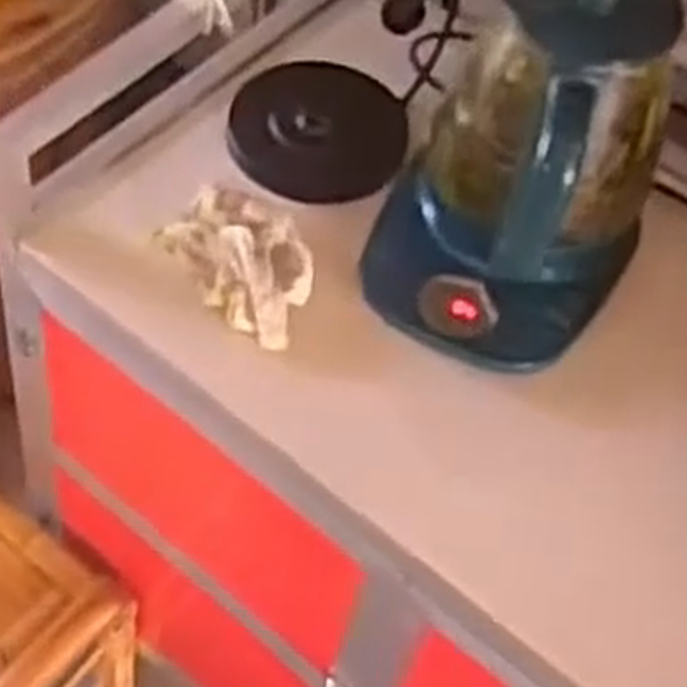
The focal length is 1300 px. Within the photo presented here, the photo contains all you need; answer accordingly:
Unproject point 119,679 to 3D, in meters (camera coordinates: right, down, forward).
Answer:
(-0.248, 0.372, 1.417)

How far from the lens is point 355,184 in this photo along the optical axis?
3.623ft

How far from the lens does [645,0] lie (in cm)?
88.9

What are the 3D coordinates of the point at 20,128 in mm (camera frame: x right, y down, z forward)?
(-235, -157, 930)

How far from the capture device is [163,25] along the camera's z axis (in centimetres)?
99.7

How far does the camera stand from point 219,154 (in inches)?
40.93

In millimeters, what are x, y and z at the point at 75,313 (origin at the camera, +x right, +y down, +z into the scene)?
(-202, -23, 964)

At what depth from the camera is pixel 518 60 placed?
0.859 meters

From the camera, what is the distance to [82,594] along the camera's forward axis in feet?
3.997

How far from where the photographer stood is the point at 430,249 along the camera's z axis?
97.6 cm

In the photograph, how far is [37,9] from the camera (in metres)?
1.224

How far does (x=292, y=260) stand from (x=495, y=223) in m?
0.142

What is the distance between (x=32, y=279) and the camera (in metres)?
0.981
